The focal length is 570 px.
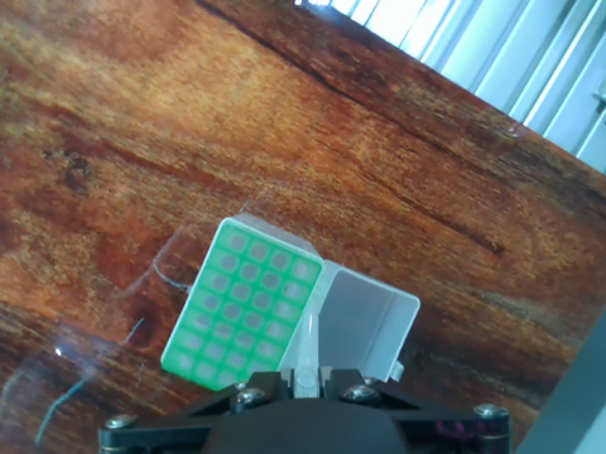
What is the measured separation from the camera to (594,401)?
0.706 metres

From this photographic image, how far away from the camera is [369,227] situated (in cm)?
56.9

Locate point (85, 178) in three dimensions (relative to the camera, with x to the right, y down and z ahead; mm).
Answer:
(-211, -47, 559)

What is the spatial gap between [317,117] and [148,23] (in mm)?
183

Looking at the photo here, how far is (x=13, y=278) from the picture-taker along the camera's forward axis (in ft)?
1.859

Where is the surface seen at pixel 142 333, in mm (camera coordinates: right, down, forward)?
(-160, 106, 575)

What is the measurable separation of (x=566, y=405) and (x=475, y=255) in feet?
0.908

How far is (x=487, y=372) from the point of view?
0.586 m

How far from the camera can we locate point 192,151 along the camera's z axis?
558 millimetres

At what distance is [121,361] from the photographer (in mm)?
577

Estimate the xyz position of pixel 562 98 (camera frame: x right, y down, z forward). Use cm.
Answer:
(25.8, -12.8, 56.4)

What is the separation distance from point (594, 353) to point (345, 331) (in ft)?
1.243

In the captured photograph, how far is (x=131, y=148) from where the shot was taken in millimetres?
557

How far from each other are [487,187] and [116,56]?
0.383 meters

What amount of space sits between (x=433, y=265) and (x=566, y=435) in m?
0.321

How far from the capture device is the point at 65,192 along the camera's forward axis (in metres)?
0.559

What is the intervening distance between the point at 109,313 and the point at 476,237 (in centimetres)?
37.5

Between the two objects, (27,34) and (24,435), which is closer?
(27,34)

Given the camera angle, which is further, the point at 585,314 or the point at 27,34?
the point at 585,314

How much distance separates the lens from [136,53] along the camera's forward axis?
1.798 ft
